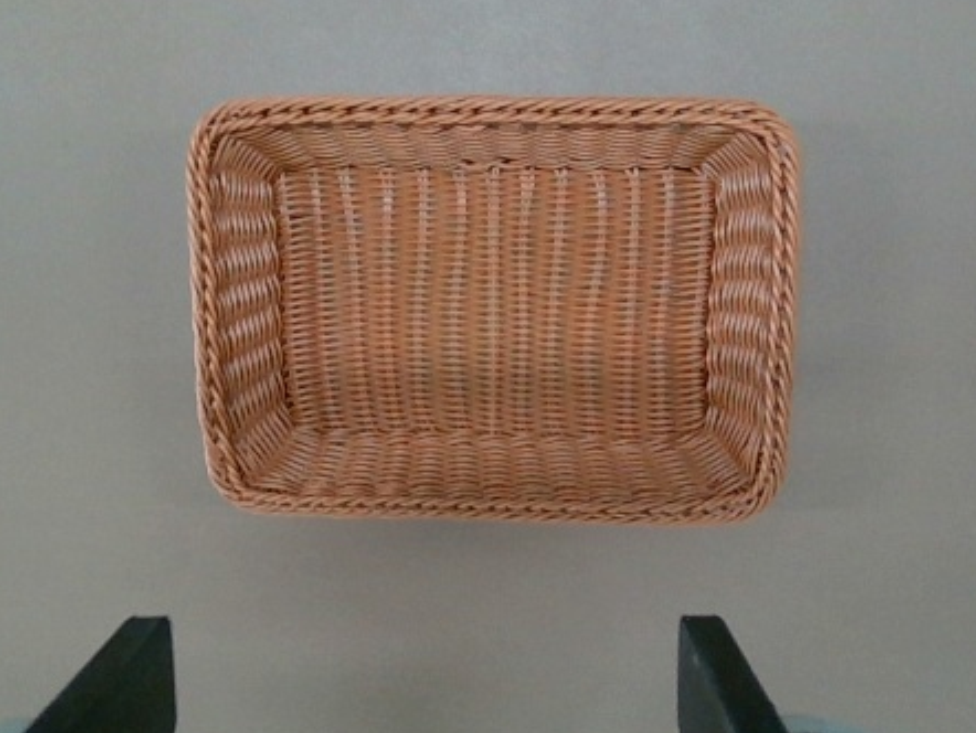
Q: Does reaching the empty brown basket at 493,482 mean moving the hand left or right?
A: right
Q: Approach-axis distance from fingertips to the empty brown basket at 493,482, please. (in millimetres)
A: 367
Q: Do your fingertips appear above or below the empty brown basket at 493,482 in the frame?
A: below
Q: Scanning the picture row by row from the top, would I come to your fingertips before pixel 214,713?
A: yes
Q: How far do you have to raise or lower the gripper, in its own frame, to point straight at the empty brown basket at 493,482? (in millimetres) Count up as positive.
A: -77
